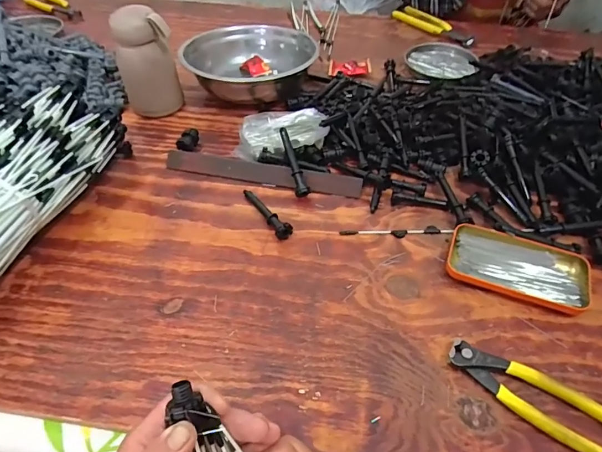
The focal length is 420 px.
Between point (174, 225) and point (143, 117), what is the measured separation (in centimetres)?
26.0

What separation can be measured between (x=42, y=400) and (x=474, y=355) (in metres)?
0.387

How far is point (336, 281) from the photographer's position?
18.01 inches

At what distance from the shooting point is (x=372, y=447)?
13.60 inches

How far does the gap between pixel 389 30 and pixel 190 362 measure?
83.5 centimetres

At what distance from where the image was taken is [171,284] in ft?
1.503

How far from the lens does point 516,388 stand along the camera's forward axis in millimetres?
371

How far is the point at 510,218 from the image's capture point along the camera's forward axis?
0.507 meters

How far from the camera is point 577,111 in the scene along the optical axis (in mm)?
634

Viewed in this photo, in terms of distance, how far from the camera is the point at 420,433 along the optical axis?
1.153 feet

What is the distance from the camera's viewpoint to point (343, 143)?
1.910 ft

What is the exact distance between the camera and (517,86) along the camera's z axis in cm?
72.7

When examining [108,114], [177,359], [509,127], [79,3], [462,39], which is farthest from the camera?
[79,3]

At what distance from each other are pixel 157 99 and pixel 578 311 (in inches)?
24.98

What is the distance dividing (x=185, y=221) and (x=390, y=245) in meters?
0.250

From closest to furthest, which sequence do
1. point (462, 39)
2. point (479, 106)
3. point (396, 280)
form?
point (396, 280), point (479, 106), point (462, 39)

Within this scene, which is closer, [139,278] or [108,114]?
[139,278]

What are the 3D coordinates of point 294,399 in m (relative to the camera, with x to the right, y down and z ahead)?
(-0.005, 0.154, 0.372)

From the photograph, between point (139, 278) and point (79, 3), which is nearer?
point (139, 278)

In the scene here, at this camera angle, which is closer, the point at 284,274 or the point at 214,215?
the point at 284,274

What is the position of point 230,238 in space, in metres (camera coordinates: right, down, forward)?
(-0.083, 0.015, 0.500)

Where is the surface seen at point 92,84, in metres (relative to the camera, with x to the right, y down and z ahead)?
(-0.347, -0.236, 0.717)

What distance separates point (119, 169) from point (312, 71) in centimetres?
40.3
